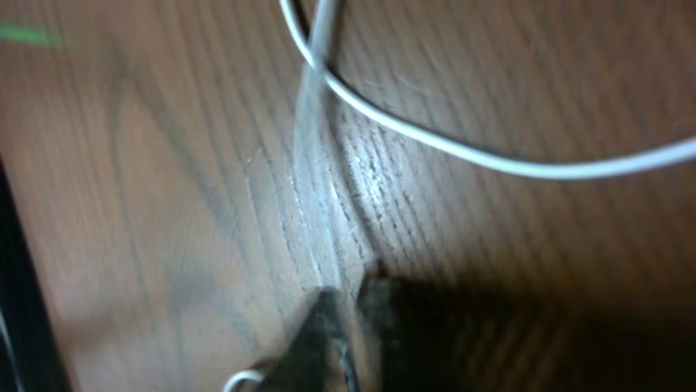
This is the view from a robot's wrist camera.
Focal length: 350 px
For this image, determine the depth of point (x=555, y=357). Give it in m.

0.078 metres

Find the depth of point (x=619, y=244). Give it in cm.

6.9 centimetres

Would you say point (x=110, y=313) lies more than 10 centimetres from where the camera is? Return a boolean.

true

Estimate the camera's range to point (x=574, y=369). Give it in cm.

7.6 centimetres

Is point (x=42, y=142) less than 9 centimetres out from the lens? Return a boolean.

false

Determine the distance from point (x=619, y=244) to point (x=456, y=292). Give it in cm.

3.5 centimetres

